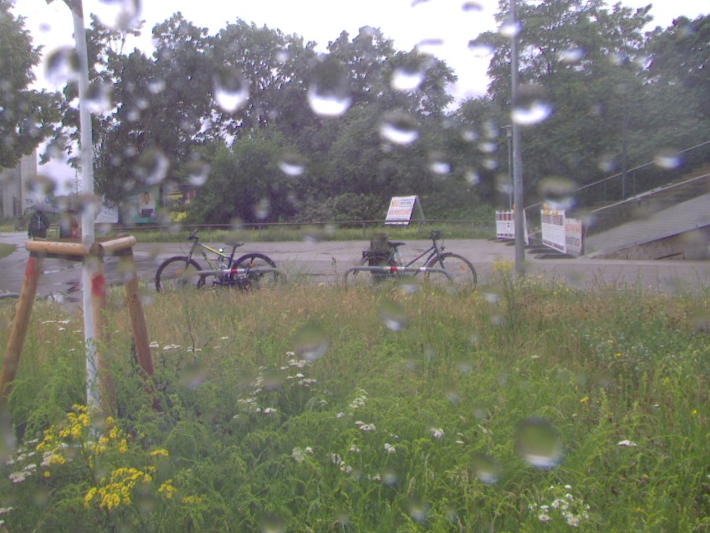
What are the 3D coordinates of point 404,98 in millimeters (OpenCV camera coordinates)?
(3291, -11161, 46044)

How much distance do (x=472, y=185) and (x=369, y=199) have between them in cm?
607

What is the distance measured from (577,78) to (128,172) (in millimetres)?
30285

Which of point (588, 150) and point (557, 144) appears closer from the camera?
point (557, 144)

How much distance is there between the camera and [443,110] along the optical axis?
48.9 metres

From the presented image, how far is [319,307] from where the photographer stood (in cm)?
686

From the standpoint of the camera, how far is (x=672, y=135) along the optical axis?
123ft

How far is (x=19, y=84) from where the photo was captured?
2446 centimetres

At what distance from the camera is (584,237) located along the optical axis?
16.8 meters

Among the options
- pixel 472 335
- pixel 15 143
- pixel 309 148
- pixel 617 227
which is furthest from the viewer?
pixel 309 148

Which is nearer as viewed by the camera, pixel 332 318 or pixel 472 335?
pixel 472 335

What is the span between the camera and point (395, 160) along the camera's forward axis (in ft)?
136

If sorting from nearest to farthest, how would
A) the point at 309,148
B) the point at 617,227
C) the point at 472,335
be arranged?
the point at 472,335 → the point at 617,227 → the point at 309,148

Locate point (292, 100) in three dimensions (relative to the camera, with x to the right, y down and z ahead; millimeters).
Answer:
(-5114, -13193, 53874)

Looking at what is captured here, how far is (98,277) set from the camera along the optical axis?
2.96 meters

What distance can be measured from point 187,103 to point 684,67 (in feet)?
105

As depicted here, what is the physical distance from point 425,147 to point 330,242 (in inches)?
571

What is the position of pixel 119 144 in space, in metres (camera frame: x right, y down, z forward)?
(-17.13, -8.56, 46.15)

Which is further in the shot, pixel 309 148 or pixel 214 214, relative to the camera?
pixel 309 148

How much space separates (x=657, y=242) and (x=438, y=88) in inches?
1225

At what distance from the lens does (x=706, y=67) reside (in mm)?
36944

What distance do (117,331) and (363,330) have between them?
236cm

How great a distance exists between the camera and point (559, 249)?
57.4 ft
